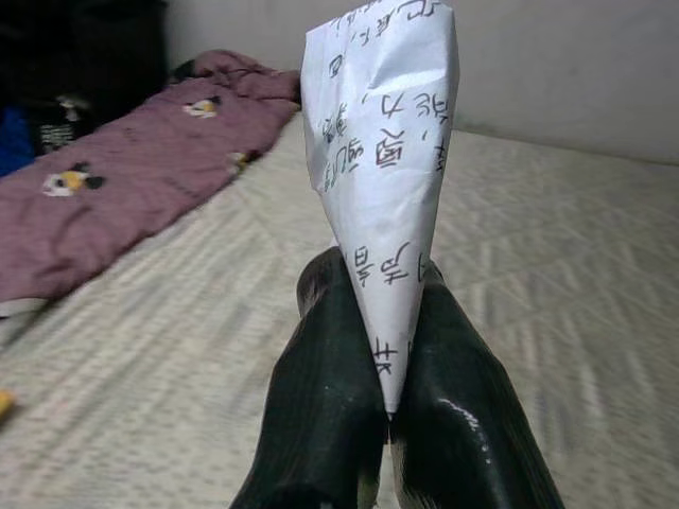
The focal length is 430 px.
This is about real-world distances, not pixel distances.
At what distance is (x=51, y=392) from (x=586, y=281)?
814mm

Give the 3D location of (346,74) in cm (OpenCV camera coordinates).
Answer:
(0.2, -3.4, 8.2)

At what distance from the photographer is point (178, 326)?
1.979ft

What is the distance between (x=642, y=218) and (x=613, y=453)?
63.9 centimetres

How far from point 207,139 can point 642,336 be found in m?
0.972

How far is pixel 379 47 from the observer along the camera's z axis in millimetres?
74

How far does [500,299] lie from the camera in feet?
2.273

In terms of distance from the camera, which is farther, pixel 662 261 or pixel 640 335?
pixel 662 261

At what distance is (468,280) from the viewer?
2.384 feet

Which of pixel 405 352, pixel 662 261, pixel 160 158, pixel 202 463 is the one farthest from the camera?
pixel 160 158

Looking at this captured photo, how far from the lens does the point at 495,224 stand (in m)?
0.879

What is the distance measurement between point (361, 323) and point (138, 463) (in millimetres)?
483

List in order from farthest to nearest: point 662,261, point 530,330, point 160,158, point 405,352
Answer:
point 160,158
point 662,261
point 530,330
point 405,352

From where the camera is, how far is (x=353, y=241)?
67mm

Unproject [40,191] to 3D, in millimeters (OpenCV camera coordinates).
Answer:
(-586, -119, 852)

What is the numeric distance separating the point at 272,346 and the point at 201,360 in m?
0.092

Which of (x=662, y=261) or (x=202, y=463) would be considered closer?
(x=202, y=463)

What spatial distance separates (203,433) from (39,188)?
0.670 m

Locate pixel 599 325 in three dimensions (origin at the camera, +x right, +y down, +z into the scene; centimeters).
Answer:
(40.4, 11.3, 66.3)

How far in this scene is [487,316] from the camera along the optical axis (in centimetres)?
65.9

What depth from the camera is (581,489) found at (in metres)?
0.459

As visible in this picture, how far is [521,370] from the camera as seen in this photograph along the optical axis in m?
0.580

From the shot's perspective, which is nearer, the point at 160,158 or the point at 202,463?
the point at 202,463
